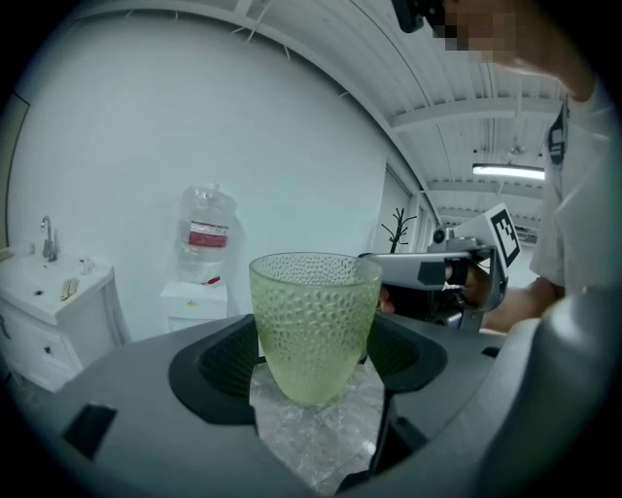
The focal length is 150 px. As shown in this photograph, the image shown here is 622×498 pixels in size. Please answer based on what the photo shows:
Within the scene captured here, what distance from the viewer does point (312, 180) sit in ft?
3.56

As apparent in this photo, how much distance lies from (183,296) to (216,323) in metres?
0.67

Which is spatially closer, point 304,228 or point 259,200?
point 259,200

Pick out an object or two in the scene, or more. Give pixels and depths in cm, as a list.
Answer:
- cup (314,327): 5.7 cm

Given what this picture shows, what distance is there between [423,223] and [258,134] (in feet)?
13.33

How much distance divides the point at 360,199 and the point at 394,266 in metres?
1.49

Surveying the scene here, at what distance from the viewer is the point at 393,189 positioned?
215.2 cm

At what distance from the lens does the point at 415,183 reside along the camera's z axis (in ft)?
7.74

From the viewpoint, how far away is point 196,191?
1.652 ft

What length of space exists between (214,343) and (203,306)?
0.69 m

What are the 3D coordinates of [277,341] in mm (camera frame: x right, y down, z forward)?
(-17, 46, 63)

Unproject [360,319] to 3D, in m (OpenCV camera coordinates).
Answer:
(0.022, 0.033, 0.062)

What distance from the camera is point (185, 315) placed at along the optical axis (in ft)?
1.60

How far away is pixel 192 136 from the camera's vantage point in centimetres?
57.5

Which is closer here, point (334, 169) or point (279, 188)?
point (279, 188)

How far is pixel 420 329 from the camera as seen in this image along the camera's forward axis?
51 millimetres

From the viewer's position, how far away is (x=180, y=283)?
0.54 m

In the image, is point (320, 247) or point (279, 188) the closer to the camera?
point (279, 188)
